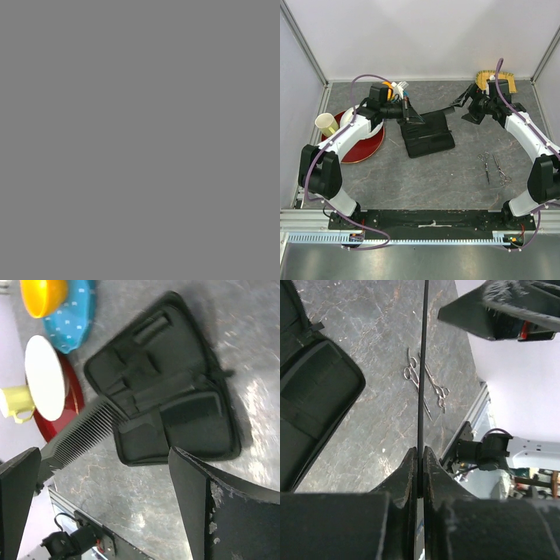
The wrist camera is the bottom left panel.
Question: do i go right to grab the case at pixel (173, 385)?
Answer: Yes

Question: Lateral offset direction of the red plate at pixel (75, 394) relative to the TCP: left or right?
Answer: Left

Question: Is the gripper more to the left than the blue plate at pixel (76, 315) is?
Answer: No

